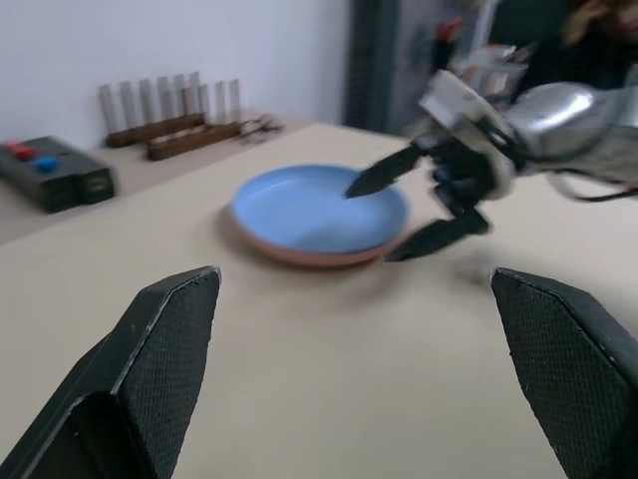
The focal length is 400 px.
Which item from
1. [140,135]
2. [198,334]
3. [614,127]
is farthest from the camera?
[140,135]

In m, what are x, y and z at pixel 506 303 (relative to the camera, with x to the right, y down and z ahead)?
(0.044, 0.015, 0.093)

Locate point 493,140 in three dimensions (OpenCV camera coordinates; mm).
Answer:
(129, -76, 290)

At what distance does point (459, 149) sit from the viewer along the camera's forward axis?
312 millimetres

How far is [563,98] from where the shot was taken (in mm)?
316

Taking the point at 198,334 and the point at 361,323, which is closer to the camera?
the point at 198,334

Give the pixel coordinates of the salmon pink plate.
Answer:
(300, 253)

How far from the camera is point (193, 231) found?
423mm

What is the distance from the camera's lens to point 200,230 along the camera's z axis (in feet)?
1.395

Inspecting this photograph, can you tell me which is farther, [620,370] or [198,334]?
[198,334]

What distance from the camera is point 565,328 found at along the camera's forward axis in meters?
0.072

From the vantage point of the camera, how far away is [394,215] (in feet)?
1.400

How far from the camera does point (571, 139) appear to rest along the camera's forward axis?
30.0 centimetres

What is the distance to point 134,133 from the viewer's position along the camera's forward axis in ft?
2.204

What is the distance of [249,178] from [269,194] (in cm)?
9.0

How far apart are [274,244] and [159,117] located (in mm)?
515

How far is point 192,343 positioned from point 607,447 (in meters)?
0.077

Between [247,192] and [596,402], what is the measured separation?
0.436m
